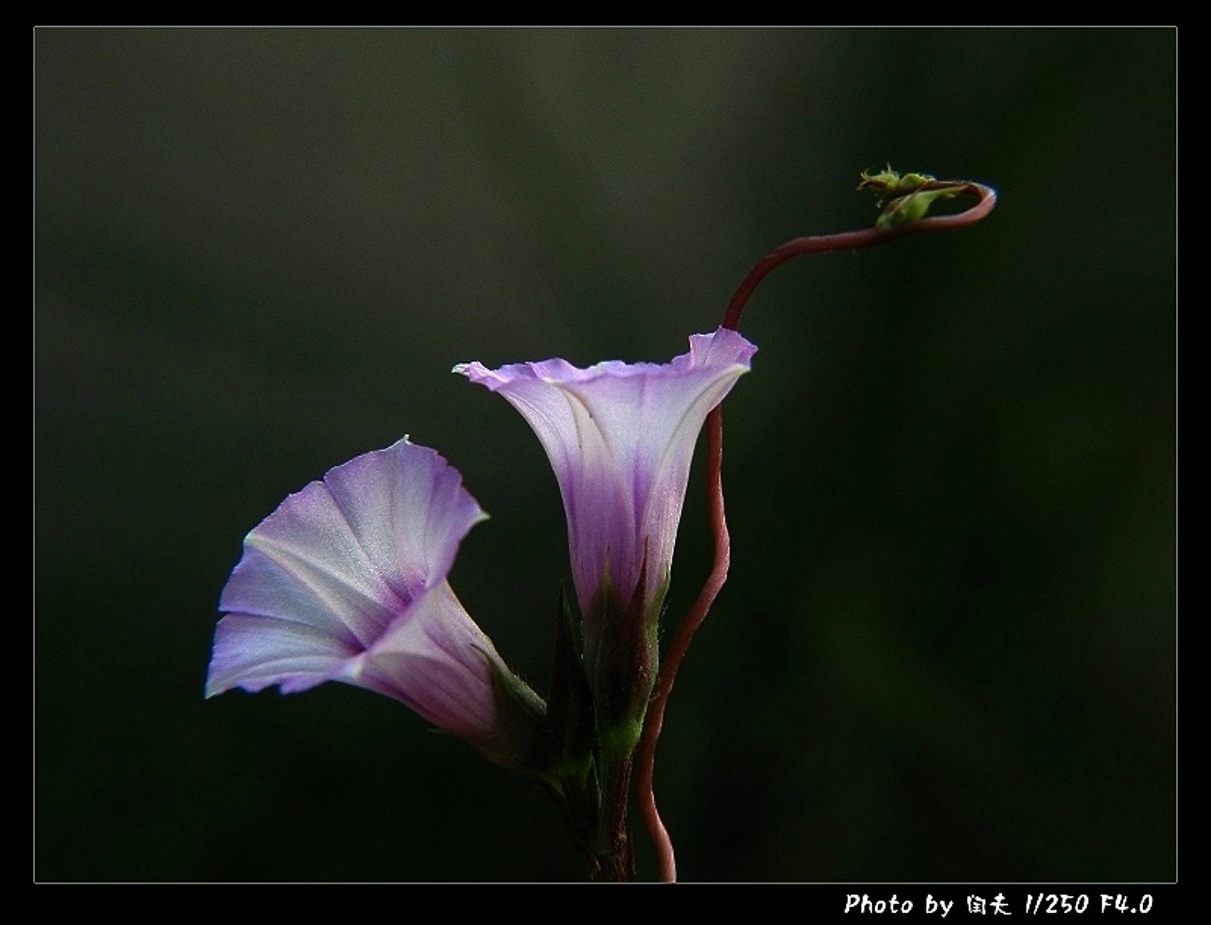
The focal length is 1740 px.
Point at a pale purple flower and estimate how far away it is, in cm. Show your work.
Pixel: (373, 600)
Edges: (267, 518), (533, 727)
Size in the image = √((533 - 267)² + (727 - 518)²) = 338 px
True size ≈ 2.1 cm
Depth = focal length · true size / size in the image = 1740 · 2.1 / 338 = 10.8 cm
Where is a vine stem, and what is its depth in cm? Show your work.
Pixel: (715, 483)
Edges: (660, 877), (933, 180)
Size in the image = √((933 - 660)² + (877 - 180)²) = 749 px
True size ≈ 4.7 cm
Depth = focal length · true size / size in the image = 1740 · 4.7 / 749 = 10.9 cm
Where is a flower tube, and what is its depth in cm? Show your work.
Pixel: (621, 486)
Edges: (618, 716), (627, 365)
Size in the image = √((627 - 618)² + (716 - 365)²) = 351 px
True size ≈ 2.2 cm
Depth = focal length · true size / size in the image = 1740 · 2.2 / 351 = 10.9 cm
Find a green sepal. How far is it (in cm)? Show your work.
Pixel: (569, 694)
Edges: (560, 589), (574, 763)
Size in the image = √((574 - 560)² + (763 - 589)²) = 175 px
True size ≈ 1.1 cm
Depth = focal length · true size / size in the image = 1740 · 1.1 / 175 = 10.9 cm
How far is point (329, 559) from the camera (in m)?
0.112
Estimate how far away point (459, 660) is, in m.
0.108
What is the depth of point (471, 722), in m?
0.108
